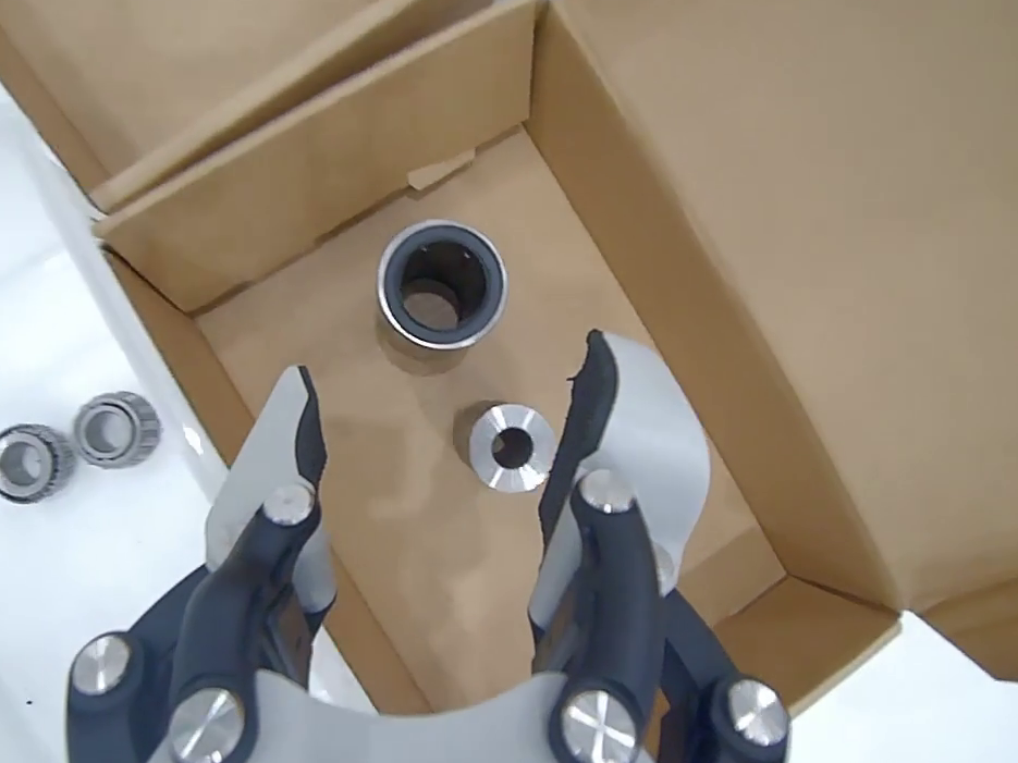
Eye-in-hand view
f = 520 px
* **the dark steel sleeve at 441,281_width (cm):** 5
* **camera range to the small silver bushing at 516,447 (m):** 0.22
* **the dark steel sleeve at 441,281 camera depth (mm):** 243
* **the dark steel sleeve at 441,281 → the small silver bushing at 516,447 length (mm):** 84
